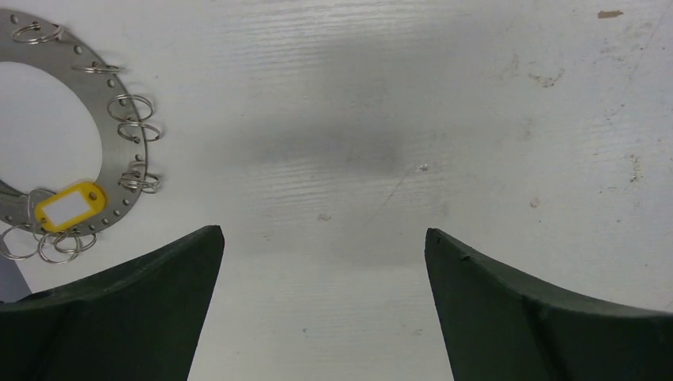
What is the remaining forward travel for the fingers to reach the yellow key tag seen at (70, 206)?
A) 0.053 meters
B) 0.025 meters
A) 0.053 meters
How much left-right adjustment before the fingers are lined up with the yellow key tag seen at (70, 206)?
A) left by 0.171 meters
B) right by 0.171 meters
A) left by 0.171 meters
